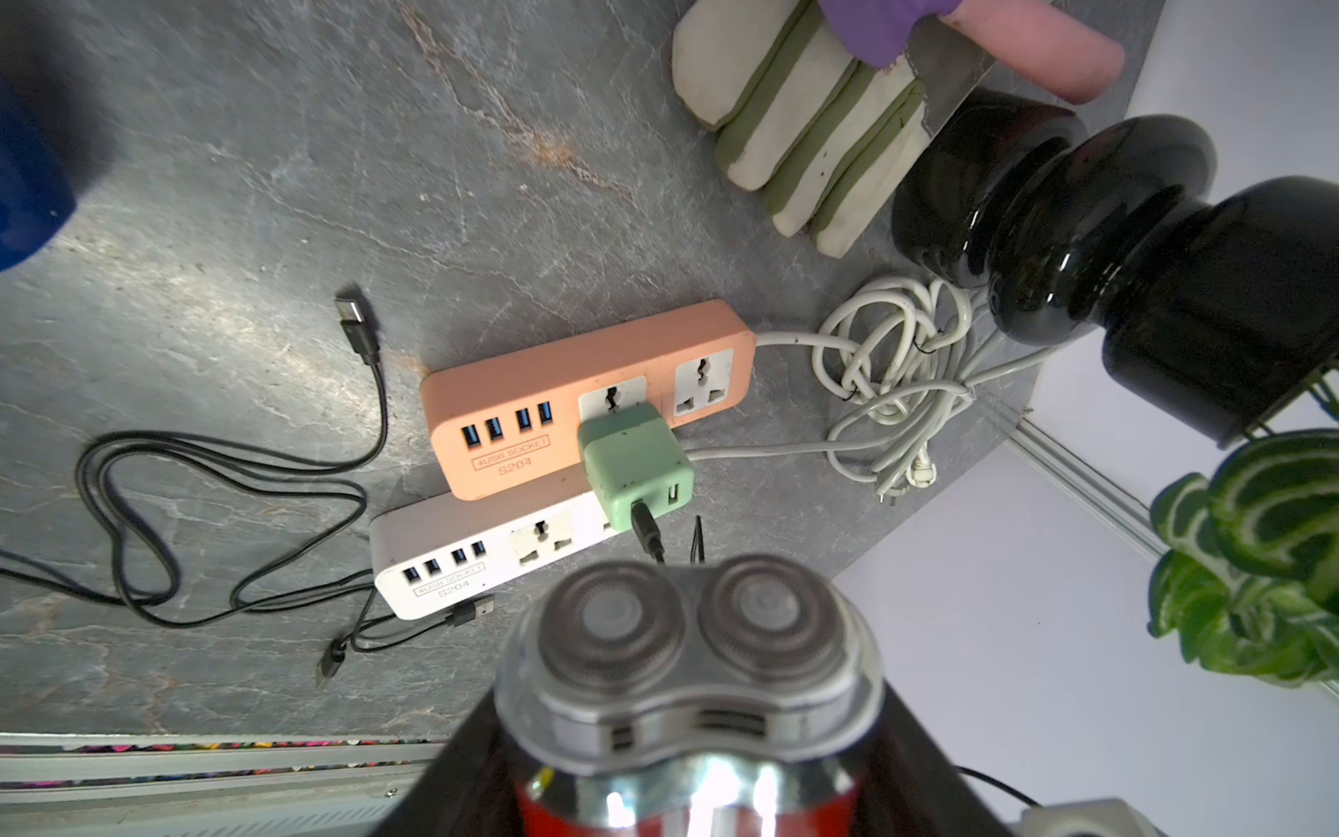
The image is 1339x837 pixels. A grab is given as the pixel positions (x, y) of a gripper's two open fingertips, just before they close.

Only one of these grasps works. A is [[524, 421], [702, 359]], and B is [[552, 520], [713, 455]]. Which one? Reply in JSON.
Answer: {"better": "B", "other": "misses"}

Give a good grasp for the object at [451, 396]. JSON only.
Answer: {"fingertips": [[554, 520], [714, 445]]}

